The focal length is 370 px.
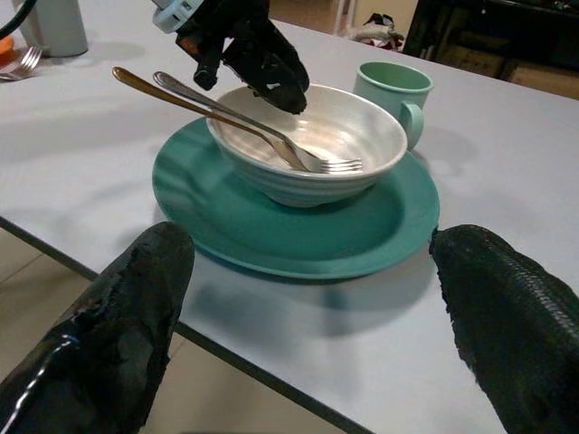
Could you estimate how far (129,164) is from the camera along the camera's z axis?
12.76 inches

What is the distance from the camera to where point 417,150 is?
404 mm

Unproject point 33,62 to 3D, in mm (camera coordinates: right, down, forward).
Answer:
(-323, -189, 459)

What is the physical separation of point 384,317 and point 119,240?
0.187 metres

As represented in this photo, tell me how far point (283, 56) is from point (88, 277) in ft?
0.645

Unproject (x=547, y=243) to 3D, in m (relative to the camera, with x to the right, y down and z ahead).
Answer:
(0.217, 0.026, 0.306)

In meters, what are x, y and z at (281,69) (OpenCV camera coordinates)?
(-0.005, -0.097, 0.247)

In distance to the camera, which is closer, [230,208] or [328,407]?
[328,407]

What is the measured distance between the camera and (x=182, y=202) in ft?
0.858

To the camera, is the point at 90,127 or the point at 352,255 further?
the point at 90,127

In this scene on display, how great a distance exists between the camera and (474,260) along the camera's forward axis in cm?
7.9

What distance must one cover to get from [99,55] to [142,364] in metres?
0.552

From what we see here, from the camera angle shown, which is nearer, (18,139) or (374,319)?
(374,319)

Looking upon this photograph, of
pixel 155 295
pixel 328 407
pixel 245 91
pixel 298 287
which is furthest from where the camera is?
pixel 245 91

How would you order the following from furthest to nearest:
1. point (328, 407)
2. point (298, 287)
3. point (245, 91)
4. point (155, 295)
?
point (245, 91) → point (298, 287) → point (328, 407) → point (155, 295)

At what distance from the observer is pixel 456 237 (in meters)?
0.087

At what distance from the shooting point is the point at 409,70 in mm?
394

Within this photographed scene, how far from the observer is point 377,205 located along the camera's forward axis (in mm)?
292

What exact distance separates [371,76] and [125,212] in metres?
0.284

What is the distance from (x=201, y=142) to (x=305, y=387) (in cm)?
21.1

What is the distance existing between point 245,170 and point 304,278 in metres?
0.083

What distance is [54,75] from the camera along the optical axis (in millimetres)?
451

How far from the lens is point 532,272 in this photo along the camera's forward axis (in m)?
0.070
